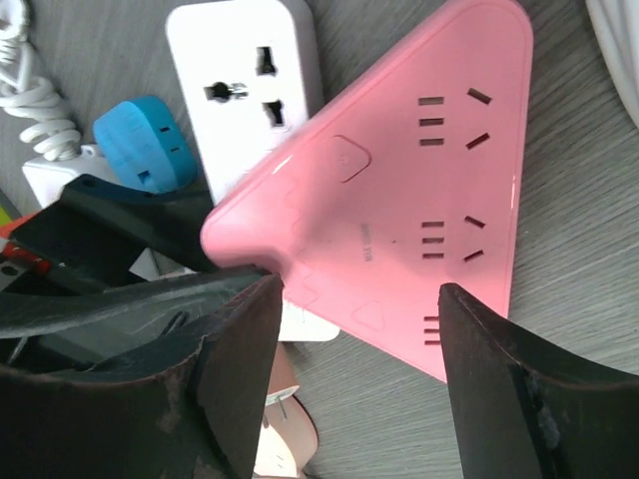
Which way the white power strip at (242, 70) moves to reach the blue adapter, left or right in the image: left.
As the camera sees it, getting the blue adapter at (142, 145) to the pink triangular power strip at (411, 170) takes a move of 0.147 m right, 0.034 m down and 0.114 m back.
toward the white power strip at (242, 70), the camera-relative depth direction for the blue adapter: closer
